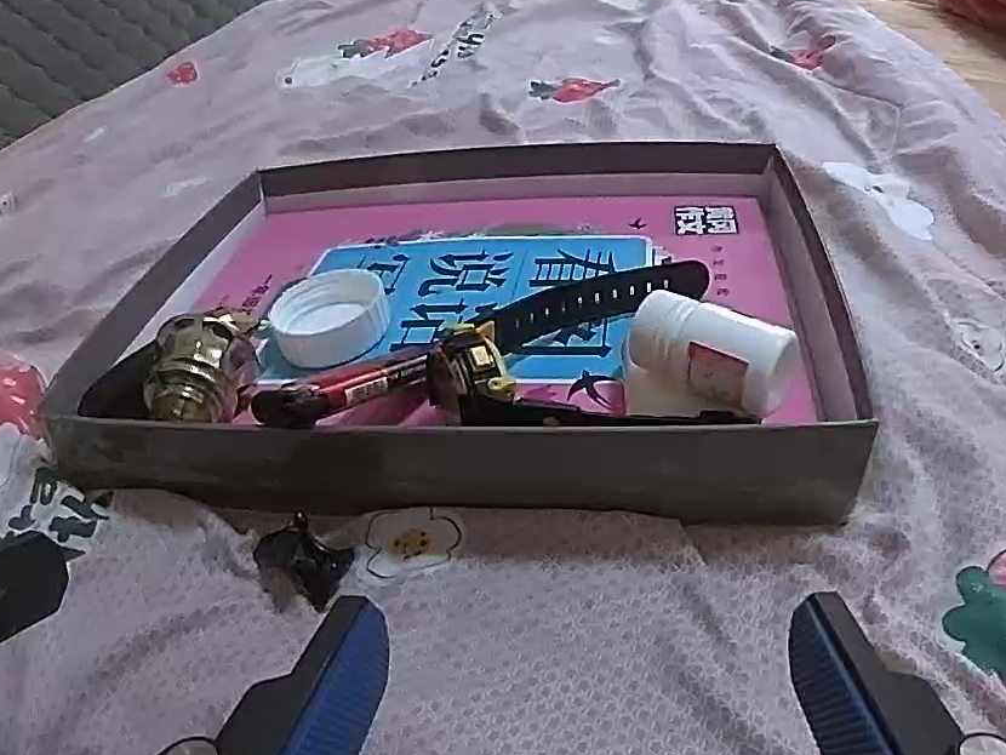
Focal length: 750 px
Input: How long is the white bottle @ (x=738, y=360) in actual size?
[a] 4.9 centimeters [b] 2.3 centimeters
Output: [a]
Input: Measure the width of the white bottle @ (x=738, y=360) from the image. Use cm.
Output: 2.6 centimeters
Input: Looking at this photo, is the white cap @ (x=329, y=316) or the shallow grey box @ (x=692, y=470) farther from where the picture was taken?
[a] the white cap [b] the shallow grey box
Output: [a]
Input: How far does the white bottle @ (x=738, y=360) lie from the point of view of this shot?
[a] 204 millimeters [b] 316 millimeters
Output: [a]
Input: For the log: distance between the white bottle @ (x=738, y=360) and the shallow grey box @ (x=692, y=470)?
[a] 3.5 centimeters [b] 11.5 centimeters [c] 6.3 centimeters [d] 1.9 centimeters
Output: [a]
